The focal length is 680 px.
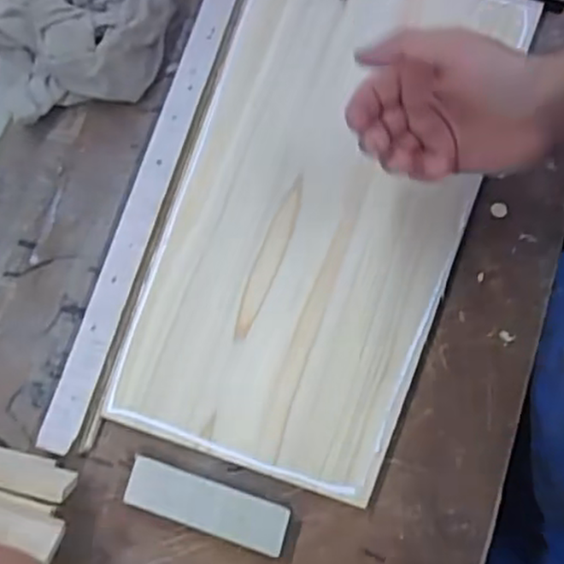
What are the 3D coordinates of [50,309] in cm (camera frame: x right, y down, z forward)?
(-17.3, 2.1, 51.8)

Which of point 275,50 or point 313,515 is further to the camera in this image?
point 275,50

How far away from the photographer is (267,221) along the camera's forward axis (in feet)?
1.72

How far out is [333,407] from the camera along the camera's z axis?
48.8cm

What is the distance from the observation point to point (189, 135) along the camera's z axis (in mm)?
542

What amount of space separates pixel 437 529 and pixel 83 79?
0.42 metres

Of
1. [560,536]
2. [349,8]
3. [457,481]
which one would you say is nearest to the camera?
[457,481]

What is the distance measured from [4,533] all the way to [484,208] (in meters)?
0.39

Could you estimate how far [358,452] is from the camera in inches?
18.49

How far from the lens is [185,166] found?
0.53 metres

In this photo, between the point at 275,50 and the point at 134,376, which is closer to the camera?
the point at 134,376

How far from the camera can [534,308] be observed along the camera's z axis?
0.51 m

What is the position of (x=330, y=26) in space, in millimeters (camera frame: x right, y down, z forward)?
(41, -215, 574)

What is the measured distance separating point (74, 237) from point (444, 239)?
11.20 inches

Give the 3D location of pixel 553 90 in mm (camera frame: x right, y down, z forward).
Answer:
(160, -113, 399)

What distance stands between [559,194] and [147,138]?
0.33 meters

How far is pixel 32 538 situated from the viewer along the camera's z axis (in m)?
0.41

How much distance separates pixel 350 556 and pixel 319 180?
272 millimetres

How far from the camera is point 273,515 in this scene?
0.46 metres

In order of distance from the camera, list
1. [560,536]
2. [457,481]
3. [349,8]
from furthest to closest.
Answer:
[349,8]
[560,536]
[457,481]

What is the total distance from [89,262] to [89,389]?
10.0 centimetres

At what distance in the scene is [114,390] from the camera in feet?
1.60

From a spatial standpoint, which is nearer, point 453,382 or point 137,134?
point 453,382
